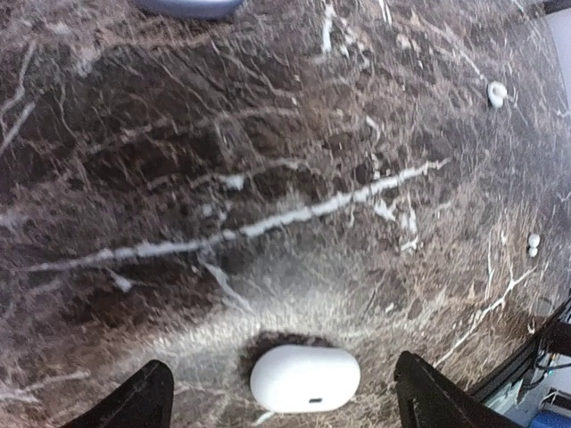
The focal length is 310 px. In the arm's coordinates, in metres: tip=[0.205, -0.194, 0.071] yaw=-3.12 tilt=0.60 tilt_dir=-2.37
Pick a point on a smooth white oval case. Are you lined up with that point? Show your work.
Smooth white oval case: at (296, 378)
Where the gripper would land if lowered vertically: (230, 321)
Offset right in the image ≈ 0.025 m
Offset up in the image ≈ -0.028 m
Image right, in the arm's axes = (cos(yaw), sin(yaw)) = (cos(-3.12), sin(-3.12)) = (-1.000, -0.022)
Image up, in the arm's axes = (-sin(yaw), cos(yaw)) = (0.022, -1.000)
Move = offset right * image right + offset up * image up = 0.025 * (-1.000, -0.022) + (-0.028) * (0.022, -1.000) = (-0.026, 0.027) m
Target = tip + move = (0.205, -0.194) + (-0.026, 0.027) = (0.179, -0.167) m
Length of the move = sqrt((-0.026)^2 + 0.027^2) = 0.037 m
Lined up (within 0.02 m)? 0.037 >= 0.02, so no
